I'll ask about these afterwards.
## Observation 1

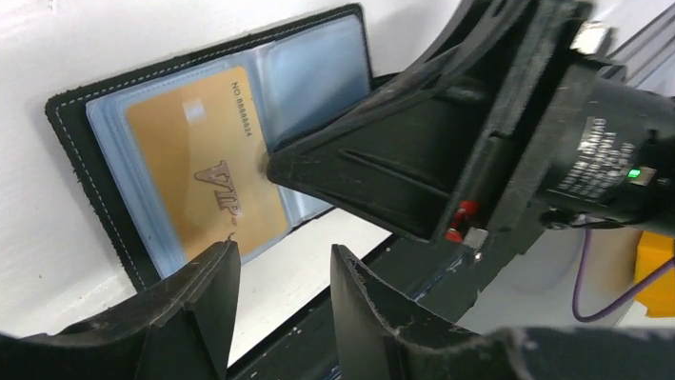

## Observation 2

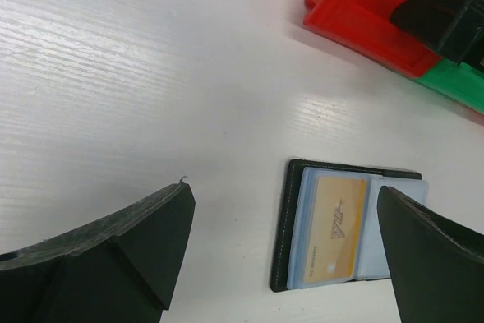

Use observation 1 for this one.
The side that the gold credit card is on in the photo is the left.
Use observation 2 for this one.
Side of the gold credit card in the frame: right.
